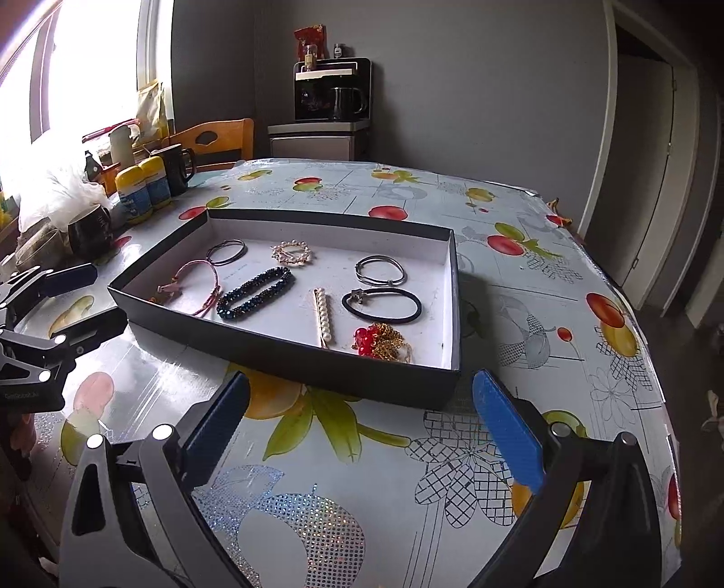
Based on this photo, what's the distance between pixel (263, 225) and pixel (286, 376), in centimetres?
About 19.6 cm apart.
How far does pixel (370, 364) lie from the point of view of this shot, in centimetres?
Estimated at 13.6 cm.
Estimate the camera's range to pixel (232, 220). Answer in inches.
About 11.9 in from the camera.
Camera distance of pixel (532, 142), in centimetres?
Depth: 105.0 cm.
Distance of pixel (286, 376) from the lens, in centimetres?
It's about 16.7 cm away.
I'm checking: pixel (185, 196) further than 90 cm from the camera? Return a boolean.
false
